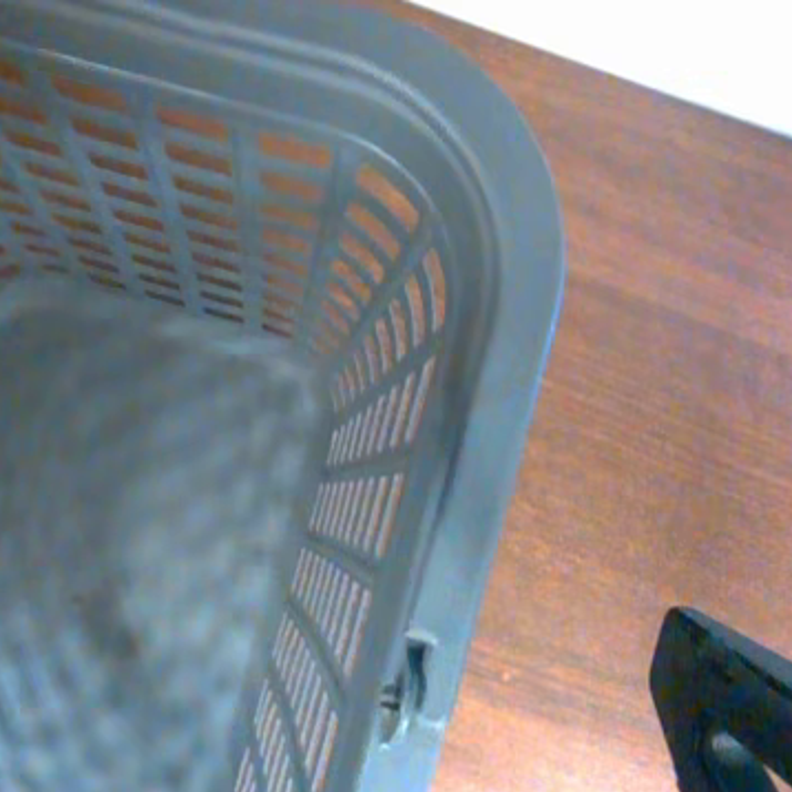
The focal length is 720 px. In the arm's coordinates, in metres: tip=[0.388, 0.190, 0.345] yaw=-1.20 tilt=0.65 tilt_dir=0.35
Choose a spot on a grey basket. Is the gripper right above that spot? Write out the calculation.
Grey basket: at (262, 167)
Spot straight below the gripper: (294, 566)
Error right in the picture ≈ -0.012 m
Error up in the picture ≈ 0.139 m
Picture right, in the arm's axes = (cos(yaw), sin(yaw)) = (cos(-1.20), sin(-1.20)) = (0.362, -0.932)
Picture up, in the arm's axes = (-sin(yaw), cos(yaw)) = (0.932, 0.362)
Move = error right × picture right + error up × picture up = -0.012 × (0.362, -0.932) + 0.139 × (0.932, 0.362) = (0.125, 0.062) m
Target = tip + move = (0.388, 0.190) + (0.125, 0.062) = (0.513, 0.252) m
Length of the move = √(0.125² + 0.062²) = 0.140 m
Lined up (within 0.02 m)? 0.140 ≥ 0.02, so no
